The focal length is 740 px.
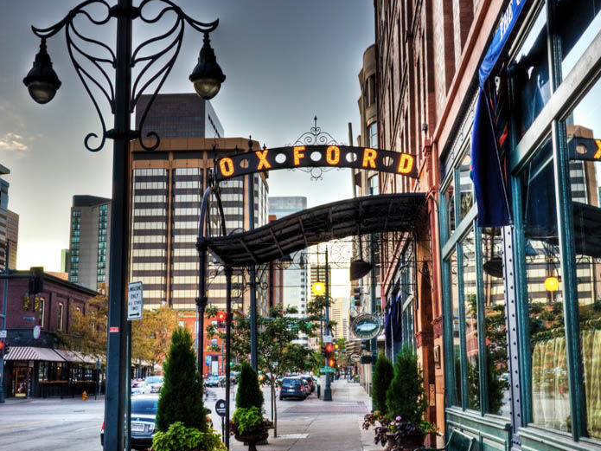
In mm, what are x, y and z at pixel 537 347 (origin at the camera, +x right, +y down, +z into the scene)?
(2443, 1258, 7643)

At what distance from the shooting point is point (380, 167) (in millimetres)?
16911

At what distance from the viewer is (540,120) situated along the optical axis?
725cm

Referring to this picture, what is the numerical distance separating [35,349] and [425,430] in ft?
168

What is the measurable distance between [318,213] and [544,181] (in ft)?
31.7

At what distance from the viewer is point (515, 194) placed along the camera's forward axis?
329 inches

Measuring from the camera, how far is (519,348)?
26.8 feet

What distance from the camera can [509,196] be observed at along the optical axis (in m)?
8.44

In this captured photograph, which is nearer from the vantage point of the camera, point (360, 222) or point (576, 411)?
point (576, 411)

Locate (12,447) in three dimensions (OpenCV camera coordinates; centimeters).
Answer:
(-801, 616, 2044)

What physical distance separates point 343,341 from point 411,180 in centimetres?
4133

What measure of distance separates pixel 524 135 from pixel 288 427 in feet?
68.7

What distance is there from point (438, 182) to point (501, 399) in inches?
231

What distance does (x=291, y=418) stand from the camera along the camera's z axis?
3224 centimetres

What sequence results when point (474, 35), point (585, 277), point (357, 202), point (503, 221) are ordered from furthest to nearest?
point (357, 202)
point (474, 35)
point (503, 221)
point (585, 277)

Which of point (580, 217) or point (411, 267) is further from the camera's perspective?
point (411, 267)

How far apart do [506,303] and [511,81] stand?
257cm

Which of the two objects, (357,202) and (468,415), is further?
(357,202)

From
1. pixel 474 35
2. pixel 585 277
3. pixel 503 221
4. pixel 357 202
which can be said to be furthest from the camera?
pixel 357 202

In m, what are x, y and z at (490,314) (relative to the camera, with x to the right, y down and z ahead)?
(2.48, 1.16, 9.64)

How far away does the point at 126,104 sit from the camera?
847 centimetres

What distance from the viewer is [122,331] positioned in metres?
8.03

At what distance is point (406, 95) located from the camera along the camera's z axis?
72.7 ft
